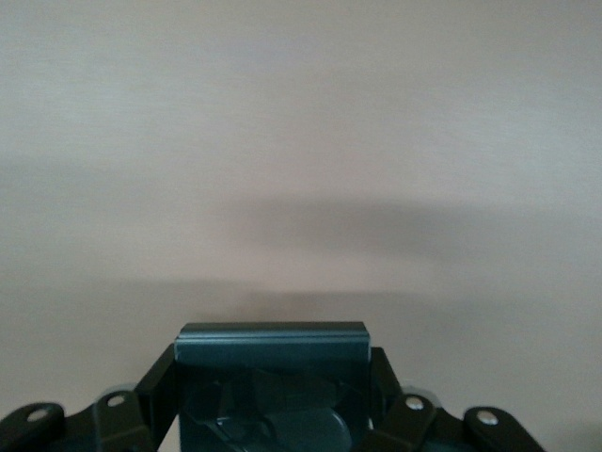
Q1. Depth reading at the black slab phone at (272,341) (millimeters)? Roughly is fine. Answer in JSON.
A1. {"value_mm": 136}

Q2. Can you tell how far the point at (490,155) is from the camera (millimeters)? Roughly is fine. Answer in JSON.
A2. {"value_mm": 219}

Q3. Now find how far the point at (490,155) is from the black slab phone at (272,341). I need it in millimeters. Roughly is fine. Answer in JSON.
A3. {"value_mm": 172}

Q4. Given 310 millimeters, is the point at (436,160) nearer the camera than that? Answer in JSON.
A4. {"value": true}

